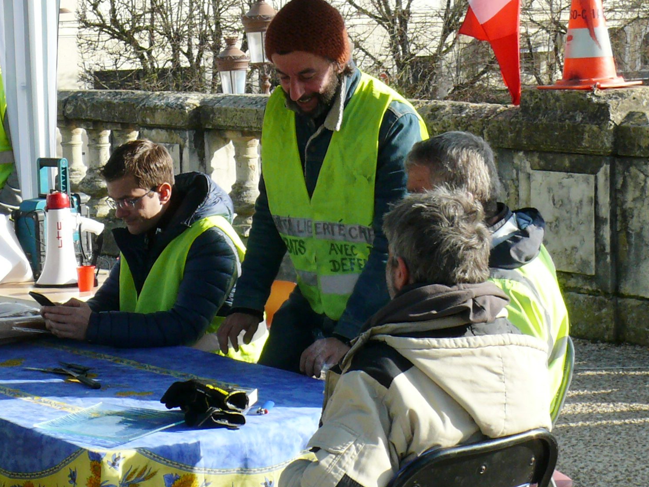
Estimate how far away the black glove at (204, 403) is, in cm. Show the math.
Opposite edges: (160, 399), (245, 420)
Physical span ≈ 20.1 cm
Apparent span = √((245 − 160)² + (420 − 399)²) = 88 px
Focal length ≈ 1430 px
Depth = focal length × physical span / apparent span = 1430 × 20.1 / 88 = 326.6 cm
